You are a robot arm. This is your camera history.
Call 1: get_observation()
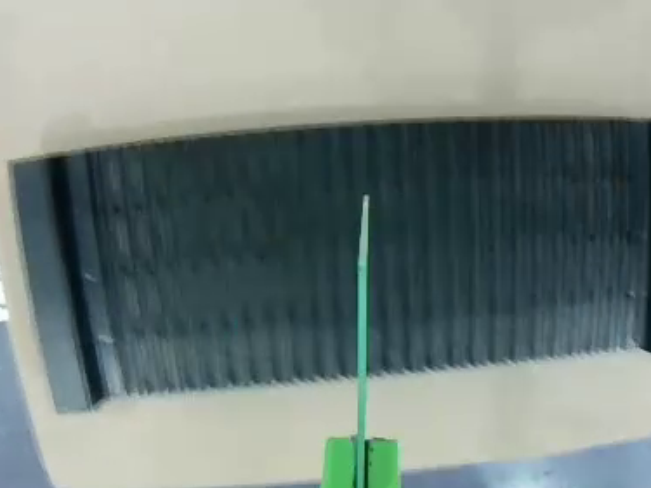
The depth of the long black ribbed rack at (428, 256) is 426 mm.
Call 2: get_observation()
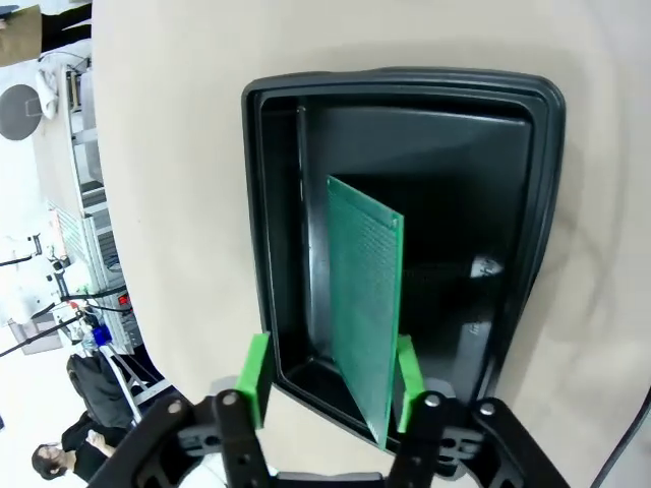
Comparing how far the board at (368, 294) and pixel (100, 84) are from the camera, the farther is pixel (100, 84).
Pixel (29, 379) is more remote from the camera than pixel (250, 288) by 1666 mm.
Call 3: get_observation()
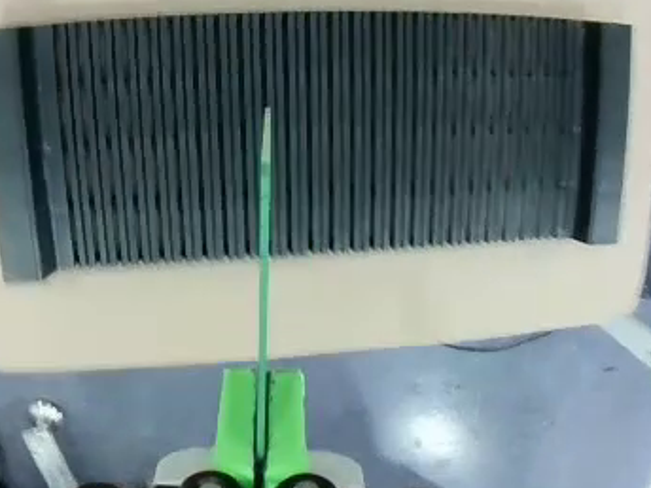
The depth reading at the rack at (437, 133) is 500 mm.
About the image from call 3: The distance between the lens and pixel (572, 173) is 531 mm.
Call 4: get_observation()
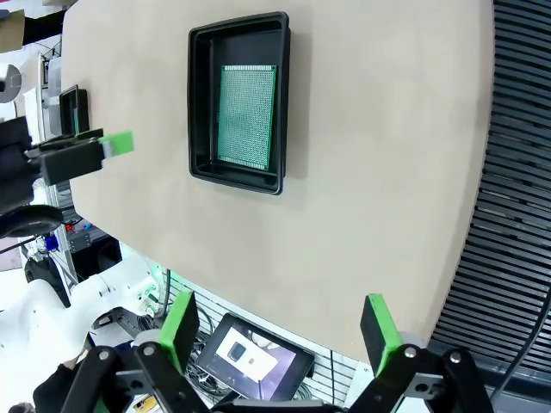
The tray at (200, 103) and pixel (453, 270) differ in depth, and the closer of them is pixel (453, 270).
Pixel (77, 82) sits 587 mm from the camera.
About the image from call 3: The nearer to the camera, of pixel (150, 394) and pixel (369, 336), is pixel (369, 336).
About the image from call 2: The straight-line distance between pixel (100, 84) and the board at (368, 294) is 415 mm.
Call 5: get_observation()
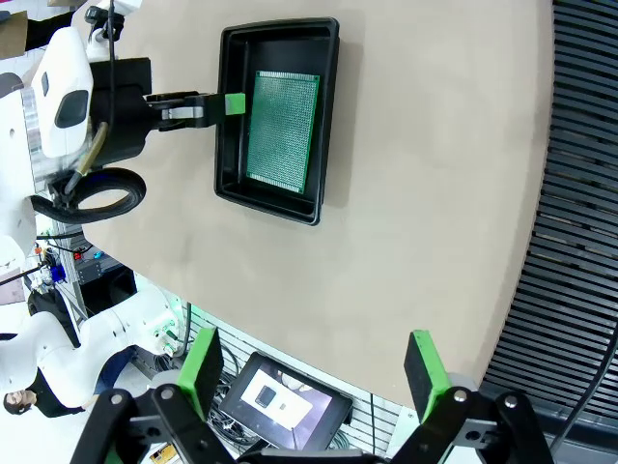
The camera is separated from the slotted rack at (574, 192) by 193 mm.
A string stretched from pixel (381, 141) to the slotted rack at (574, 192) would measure 167 mm.
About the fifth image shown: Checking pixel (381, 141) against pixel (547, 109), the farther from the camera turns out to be pixel (381, 141).
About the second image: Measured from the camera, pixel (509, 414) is 100 mm away.
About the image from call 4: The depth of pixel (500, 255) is 214 mm.
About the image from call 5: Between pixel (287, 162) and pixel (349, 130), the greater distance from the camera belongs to pixel (287, 162).
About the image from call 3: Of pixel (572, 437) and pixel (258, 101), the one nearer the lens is pixel (258, 101).
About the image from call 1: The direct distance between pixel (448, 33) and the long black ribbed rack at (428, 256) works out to 160 mm.
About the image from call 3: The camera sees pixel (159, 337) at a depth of 527 mm.
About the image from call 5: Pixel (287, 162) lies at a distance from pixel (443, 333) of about 233 mm.
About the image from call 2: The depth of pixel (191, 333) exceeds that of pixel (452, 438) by 276 mm.
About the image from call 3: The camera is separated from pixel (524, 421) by 1753 mm.
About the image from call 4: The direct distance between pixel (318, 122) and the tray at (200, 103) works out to 154 mm.
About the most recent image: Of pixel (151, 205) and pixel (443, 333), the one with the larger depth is pixel (151, 205).
